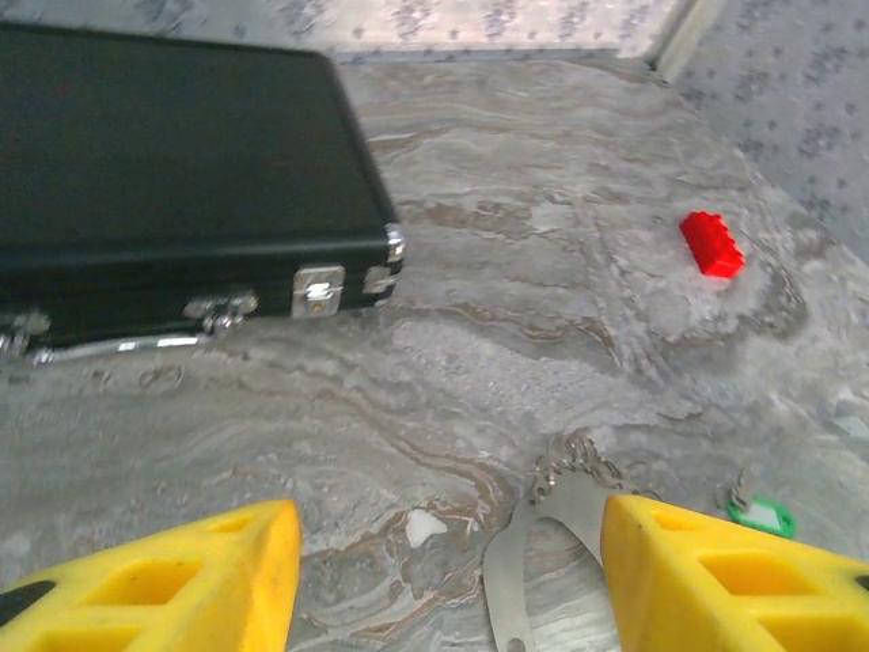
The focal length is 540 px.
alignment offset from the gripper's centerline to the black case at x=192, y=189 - 0.133m to the left; 0.017m up
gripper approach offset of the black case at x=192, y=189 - 0.209m
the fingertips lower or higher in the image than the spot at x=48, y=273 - lower
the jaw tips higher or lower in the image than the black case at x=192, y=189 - lower
